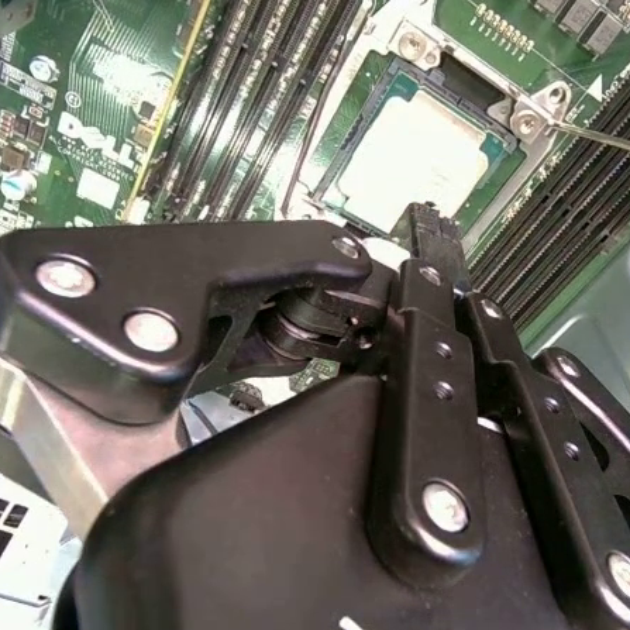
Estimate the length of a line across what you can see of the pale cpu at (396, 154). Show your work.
Physical size ~ 4.7 cm
Edge pixels: (356, 129), (468, 199)
Apparent size = sqrt((468 - 356)**2 + (199 - 129)**2) = 132 px
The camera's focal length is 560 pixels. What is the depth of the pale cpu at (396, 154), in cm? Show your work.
Distance = focal length * physical size / apparent size = 560 * 4.7 / 132 = 19.9 cm
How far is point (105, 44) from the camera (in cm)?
17.9
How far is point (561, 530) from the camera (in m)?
0.077
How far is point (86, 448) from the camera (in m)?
0.068
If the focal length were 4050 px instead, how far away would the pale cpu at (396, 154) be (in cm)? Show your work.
Distance = focal length * physical size / apparent size = 4050 * 4.7 / 132 = 144.2 cm
